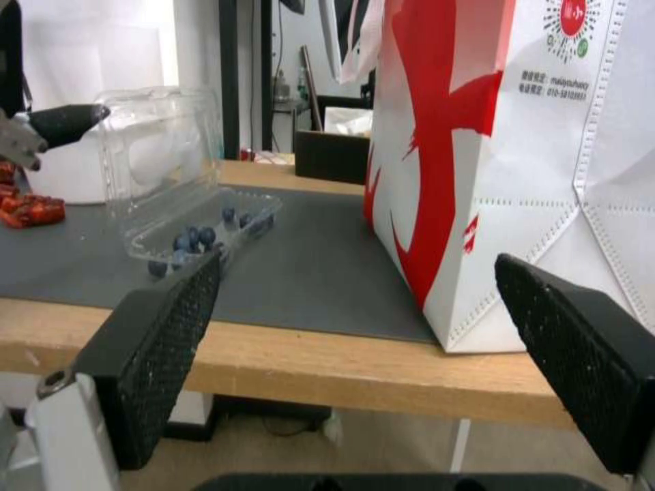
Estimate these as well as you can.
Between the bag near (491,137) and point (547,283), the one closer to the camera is point (547,283).
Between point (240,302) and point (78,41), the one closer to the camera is point (240,302).
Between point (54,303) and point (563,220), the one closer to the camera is point (563,220).
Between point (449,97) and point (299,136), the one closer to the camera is point (449,97).
